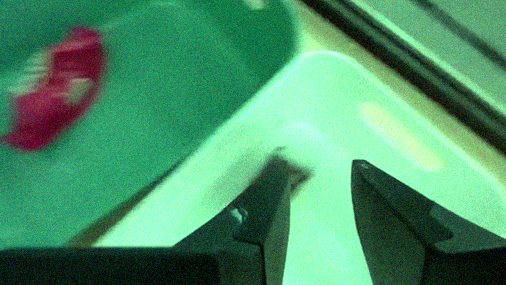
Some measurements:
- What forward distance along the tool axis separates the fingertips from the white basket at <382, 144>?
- ~94 mm
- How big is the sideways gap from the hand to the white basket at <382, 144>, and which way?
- right 42 mm
